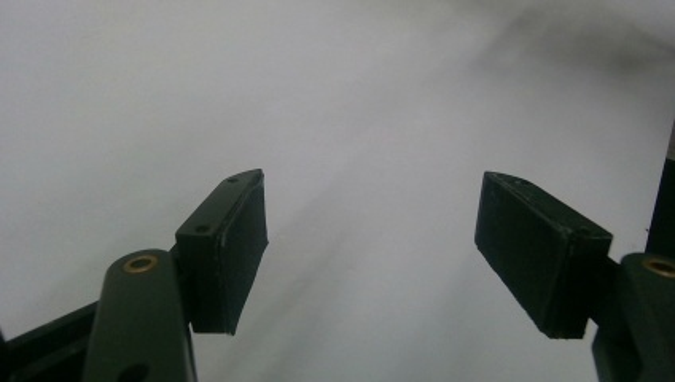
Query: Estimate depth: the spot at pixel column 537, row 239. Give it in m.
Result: 0.080
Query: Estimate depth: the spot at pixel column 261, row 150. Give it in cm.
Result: 19.3
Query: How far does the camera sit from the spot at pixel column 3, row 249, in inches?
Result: 5.7
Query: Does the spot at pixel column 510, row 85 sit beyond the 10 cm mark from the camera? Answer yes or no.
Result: yes
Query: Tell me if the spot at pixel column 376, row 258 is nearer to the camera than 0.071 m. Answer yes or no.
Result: no
